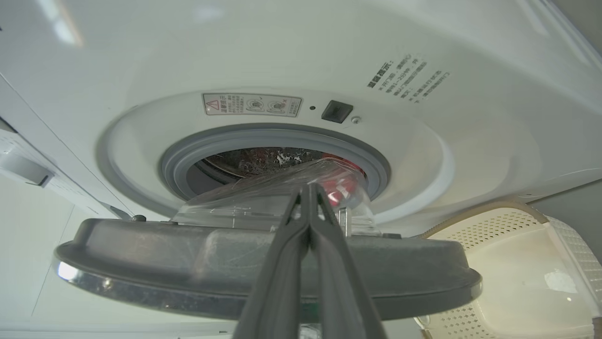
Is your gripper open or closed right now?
My gripper looks closed, or nearly so, with its finger tips close together.

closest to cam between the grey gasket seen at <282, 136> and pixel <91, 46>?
Pixel <91, 46>

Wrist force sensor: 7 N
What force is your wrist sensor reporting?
7 N

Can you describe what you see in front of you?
I see the front of a white front-loading washing machine with its round door swung open and something red near the drum opening. My grey gripper fingers point toward it, and a cream-coloured perforated basket sits to the right.

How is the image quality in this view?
Fairly dim and slightly hazy, but readable.

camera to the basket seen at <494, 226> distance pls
Approximately 14.2 inches

